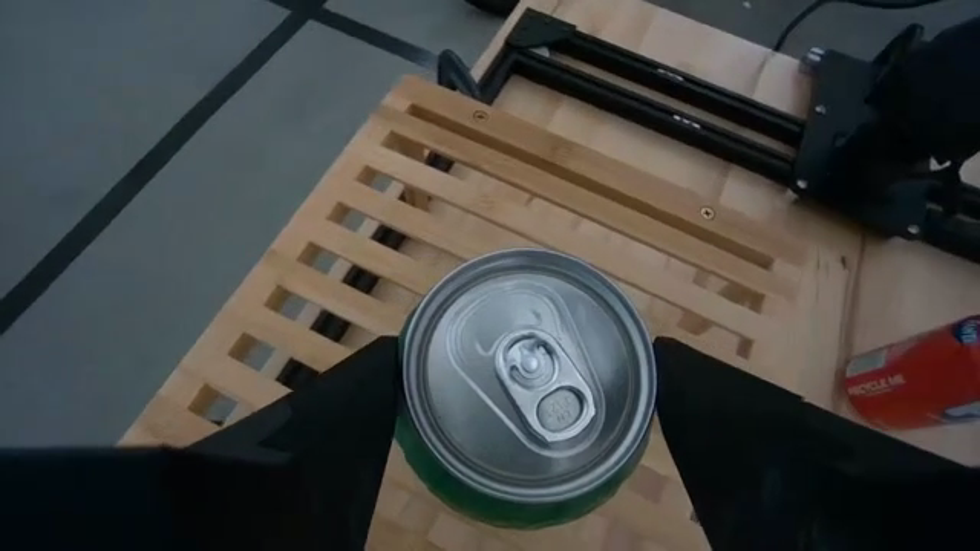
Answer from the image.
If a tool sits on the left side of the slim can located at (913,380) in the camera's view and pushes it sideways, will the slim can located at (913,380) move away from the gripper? Yes.
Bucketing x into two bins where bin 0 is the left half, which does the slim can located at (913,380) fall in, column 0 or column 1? Column 1.
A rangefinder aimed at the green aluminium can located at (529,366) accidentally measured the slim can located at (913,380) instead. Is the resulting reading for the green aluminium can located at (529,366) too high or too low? Too high.
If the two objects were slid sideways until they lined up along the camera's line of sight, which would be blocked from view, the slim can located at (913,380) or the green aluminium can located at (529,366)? The slim can.
